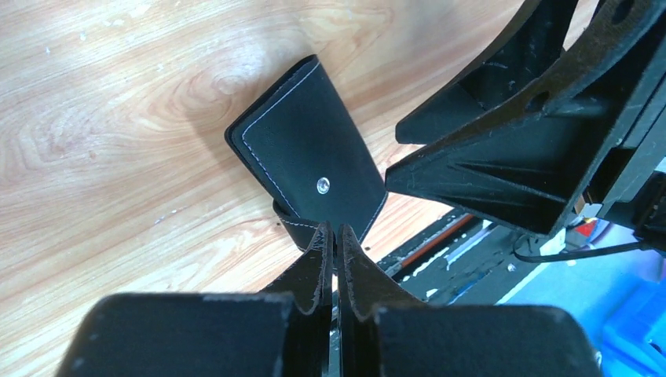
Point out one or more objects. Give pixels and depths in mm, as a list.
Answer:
- flat black leather card holder (310, 150): 185 mm

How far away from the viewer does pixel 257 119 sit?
0.165 metres

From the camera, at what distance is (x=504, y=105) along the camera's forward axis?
5.33 inches

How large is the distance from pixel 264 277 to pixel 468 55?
0.714 ft

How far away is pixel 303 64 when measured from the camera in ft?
0.623

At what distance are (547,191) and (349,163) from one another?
105mm

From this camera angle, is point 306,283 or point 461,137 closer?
point 306,283

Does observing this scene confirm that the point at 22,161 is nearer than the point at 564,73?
No

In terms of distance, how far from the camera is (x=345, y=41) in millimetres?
203

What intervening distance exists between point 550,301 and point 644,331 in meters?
0.229

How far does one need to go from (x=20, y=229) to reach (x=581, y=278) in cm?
58.5

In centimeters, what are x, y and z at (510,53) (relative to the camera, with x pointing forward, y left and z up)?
(16.1, -8.2, 6.6)

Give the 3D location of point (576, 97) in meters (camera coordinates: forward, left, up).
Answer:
(0.113, -0.080, 0.032)

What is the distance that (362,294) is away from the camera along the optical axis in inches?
3.02

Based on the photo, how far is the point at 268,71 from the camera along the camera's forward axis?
0.616 feet

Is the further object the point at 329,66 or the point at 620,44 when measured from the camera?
the point at 329,66

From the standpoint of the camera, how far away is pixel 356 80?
0.215 metres

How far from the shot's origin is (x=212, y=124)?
7.20 inches
